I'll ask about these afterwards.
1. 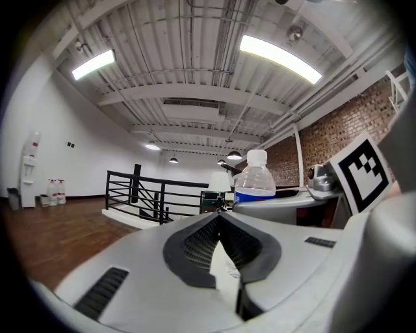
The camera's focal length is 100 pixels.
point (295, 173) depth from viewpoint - 1.97 m.
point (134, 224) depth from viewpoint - 1.41 m.
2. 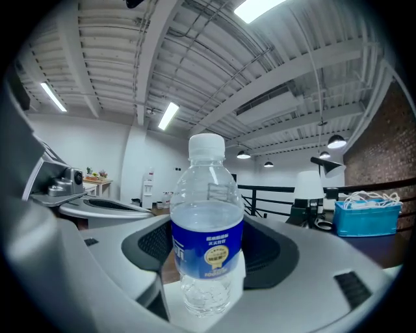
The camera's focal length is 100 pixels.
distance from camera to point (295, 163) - 3.59 m.
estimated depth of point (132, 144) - 2.50 m.
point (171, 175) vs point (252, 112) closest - Point (252, 112).
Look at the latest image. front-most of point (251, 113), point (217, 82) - Point (217, 82).
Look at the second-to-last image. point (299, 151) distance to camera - 1.78 m.
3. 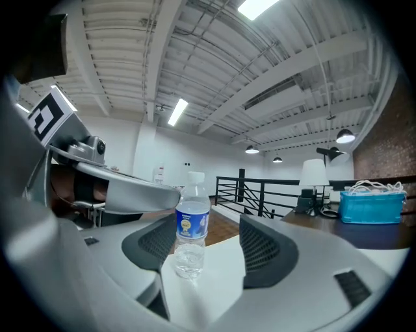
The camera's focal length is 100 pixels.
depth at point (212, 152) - 3.94 m.
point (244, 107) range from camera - 2.37 m.
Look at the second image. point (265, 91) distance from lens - 1.34 m.
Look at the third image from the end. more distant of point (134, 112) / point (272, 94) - Point (134, 112).
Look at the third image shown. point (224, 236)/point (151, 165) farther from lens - Point (151, 165).
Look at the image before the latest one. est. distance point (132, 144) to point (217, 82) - 2.79 m.
